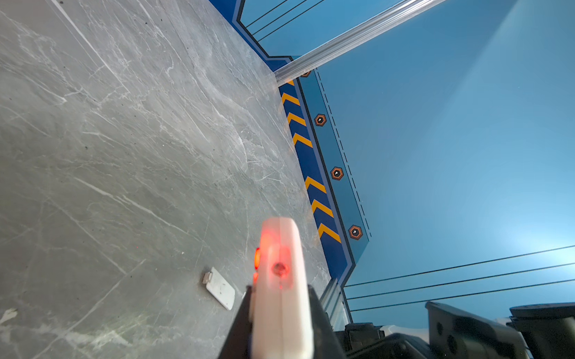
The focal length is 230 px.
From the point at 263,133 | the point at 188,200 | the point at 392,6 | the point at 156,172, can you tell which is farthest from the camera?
the point at 392,6

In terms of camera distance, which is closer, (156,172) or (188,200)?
(156,172)

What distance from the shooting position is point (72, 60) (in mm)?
208

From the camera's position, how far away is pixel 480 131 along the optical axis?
0.69m

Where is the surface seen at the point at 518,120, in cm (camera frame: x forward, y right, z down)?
(65.9, 63.6, -15.4)

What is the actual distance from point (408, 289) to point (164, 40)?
860mm

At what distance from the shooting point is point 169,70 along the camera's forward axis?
1.074ft

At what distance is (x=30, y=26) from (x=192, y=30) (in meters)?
0.27

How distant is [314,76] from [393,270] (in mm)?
691

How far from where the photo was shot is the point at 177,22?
1.249 ft

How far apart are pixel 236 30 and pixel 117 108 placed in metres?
0.50

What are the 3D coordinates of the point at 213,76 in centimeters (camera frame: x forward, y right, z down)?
(44.2, -14.5, -18.8)

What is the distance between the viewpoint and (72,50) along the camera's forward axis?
0.688 ft

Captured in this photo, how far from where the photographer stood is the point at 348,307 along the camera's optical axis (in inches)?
32.03

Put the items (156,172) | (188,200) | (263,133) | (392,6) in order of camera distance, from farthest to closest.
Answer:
(392,6)
(263,133)
(188,200)
(156,172)

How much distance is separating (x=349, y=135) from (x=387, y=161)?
0.15m

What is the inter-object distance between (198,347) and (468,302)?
759 mm

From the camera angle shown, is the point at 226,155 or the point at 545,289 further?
the point at 545,289

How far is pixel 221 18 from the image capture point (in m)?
0.55

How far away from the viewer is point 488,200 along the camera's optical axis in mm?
679

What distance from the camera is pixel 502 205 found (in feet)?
2.19

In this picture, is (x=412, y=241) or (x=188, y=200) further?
(x=412, y=241)

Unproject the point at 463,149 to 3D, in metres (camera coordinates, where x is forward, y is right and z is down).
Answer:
(0.705, 0.520, -0.084)
